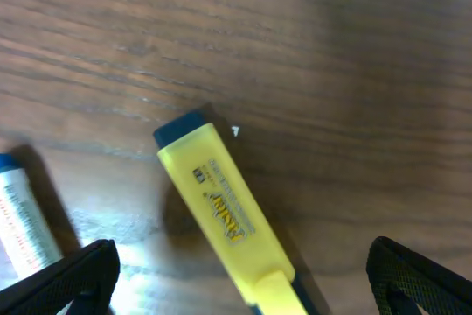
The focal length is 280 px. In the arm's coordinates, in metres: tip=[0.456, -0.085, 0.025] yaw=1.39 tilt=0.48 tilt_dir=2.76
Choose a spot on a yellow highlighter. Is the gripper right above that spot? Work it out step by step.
Yellow highlighter: pixel (216, 201)
Going straight down, the gripper lands at: (234, 243)
Gap right in the image ≈ -0.007 m
Gap up in the image ≈ 0.017 m
Image right, in the arm's axes = (cos(yaw), sin(yaw)) = (cos(1.39), sin(1.39)) = (0.180, 0.984)
Image up, in the arm's axes = (-sin(yaw), cos(yaw)) = (-0.984, 0.180)
Move = gap right * image right + gap up * image up = -0.007 * (0.180, 0.984) + 0.017 * (-0.984, 0.180) = (-0.018, -0.004) m
Target = tip + move = (0.456, -0.085) + (-0.018, -0.004) = (0.438, -0.089) m
Length of the move = sqrt((-0.018)^2 + (-0.004)^2) = 0.018 m
Lined up (within 0.02 m)? 0.018 < 0.02, so yes
